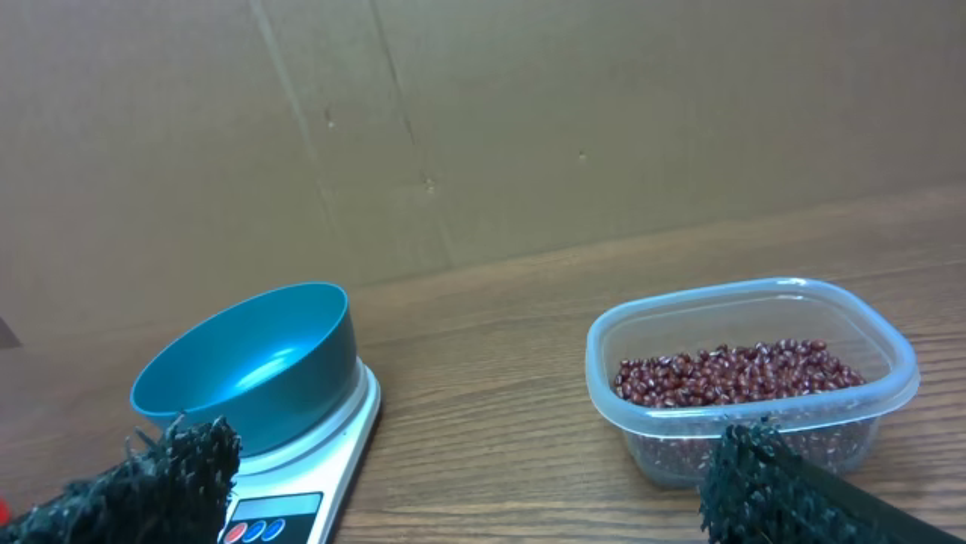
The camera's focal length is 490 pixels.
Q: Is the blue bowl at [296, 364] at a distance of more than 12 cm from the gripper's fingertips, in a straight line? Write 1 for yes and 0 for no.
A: 1
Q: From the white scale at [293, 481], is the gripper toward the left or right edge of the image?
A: Right
